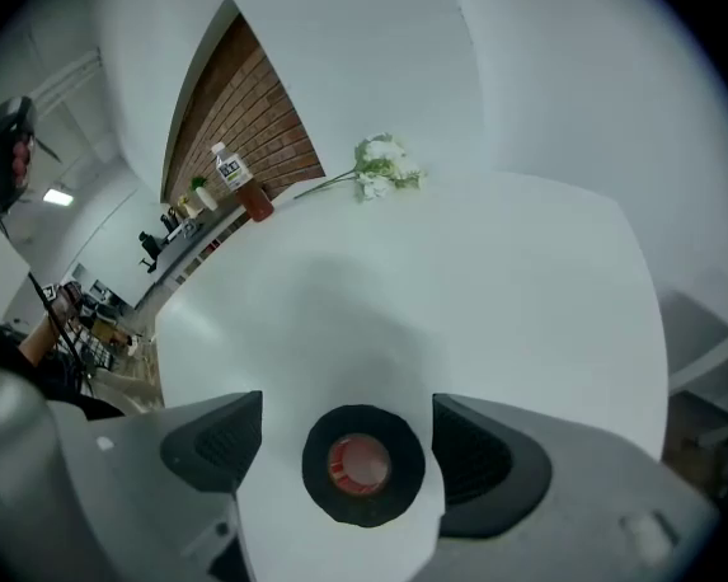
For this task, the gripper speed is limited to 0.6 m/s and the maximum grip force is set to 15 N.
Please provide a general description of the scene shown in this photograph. A gripper with two dark-padded fingers is positioned over a white table, with a black ring-shaped roll between the fingers. A bottle of reddish-brown liquid and a stem of white flowers are near the far edge of the table. Behind the table are white surfaces, a section of brick wall, and a room containing a counter and assorted equipment.
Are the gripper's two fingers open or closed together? The two fingers are open, with a gap between them.
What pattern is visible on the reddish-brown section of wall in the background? It displays a pattern of rows of bricks.
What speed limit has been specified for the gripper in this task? The specified speed limit for the gripper is 0.6 m/s.
20 cm: is the bottle at [235, 181] farther than that from the camera? Yep
